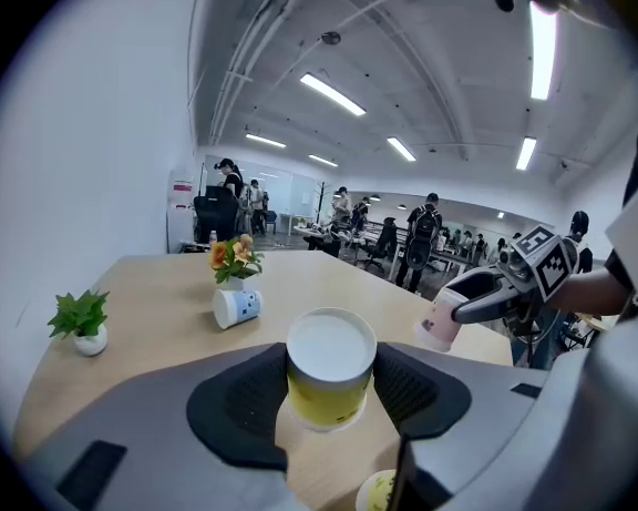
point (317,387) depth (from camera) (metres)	0.069
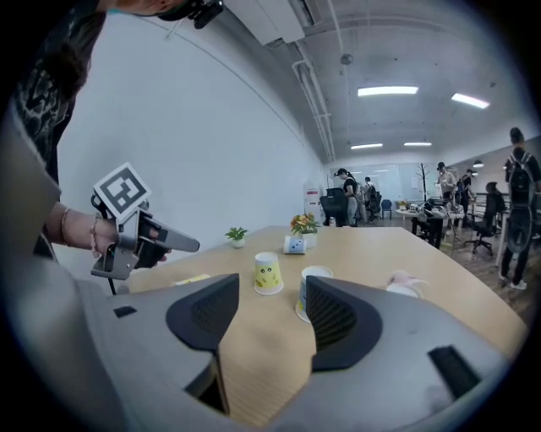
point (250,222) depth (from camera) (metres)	0.974
